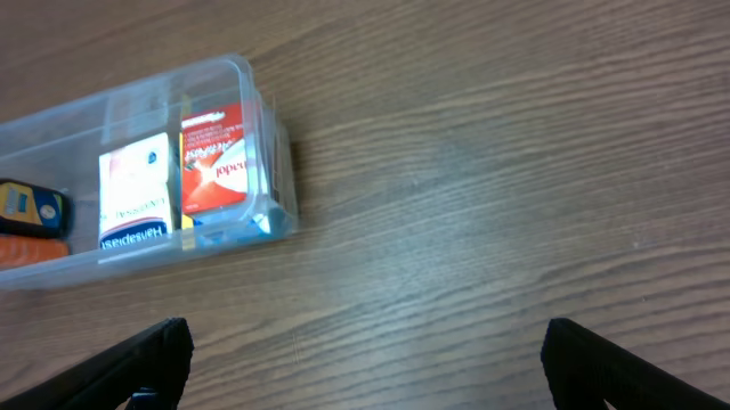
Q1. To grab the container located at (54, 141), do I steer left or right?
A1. left

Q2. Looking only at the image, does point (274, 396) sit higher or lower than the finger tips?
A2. lower

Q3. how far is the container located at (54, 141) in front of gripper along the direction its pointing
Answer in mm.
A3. 254

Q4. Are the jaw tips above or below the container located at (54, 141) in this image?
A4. below

